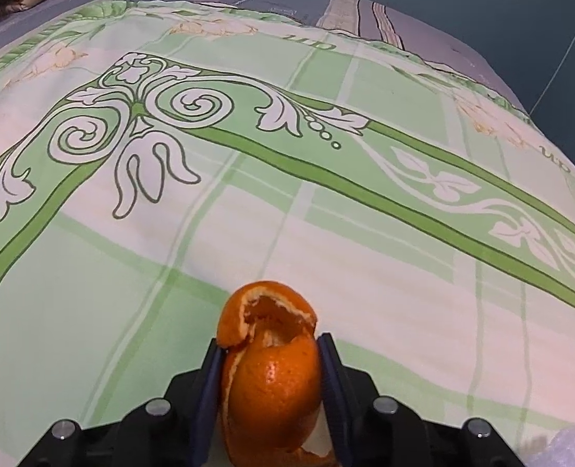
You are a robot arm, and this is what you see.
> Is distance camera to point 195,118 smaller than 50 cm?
yep
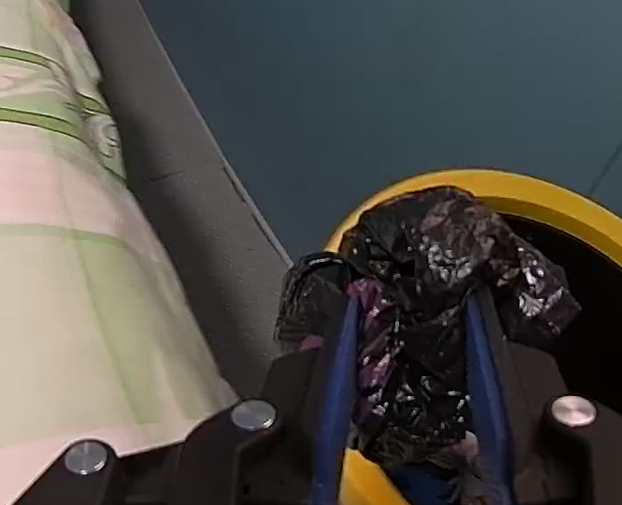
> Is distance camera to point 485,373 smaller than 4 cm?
nope
